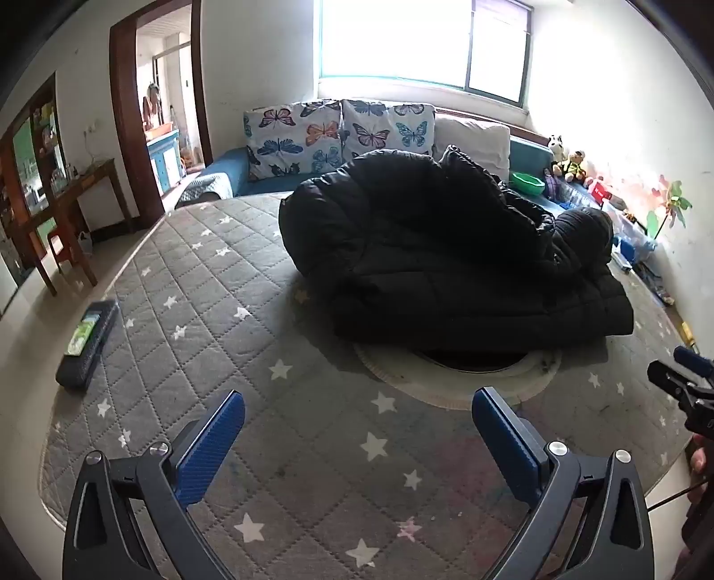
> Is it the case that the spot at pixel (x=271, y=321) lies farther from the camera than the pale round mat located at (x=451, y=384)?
Yep.
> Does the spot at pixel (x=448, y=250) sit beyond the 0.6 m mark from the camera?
Nope.
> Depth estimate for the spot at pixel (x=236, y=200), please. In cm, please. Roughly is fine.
It's about 53 cm away.
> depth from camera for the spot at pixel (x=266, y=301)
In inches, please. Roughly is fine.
It's about 13 in away.
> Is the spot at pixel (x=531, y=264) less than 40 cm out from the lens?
Yep.
